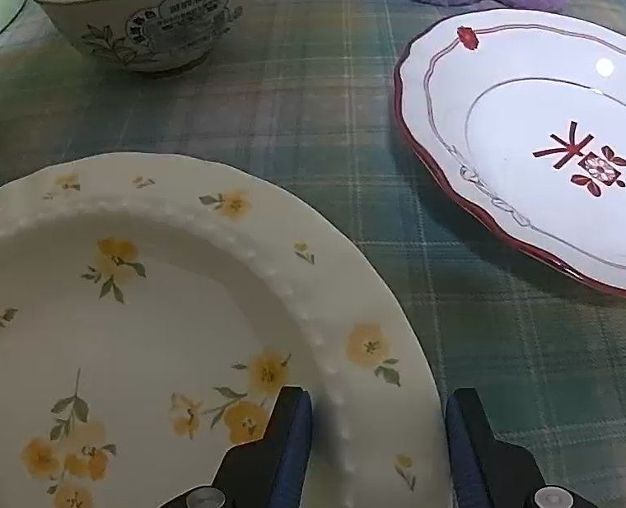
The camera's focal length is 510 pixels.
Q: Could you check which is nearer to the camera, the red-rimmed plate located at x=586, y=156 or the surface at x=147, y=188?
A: the surface at x=147, y=188
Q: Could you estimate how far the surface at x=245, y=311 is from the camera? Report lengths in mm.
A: approximately 146 millimeters
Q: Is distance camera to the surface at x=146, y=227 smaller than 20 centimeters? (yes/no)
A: yes
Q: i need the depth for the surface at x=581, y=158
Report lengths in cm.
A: approximately 20.0 centimeters
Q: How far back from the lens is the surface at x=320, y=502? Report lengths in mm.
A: approximately 112 millimeters
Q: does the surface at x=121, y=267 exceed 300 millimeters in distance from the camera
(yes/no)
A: no
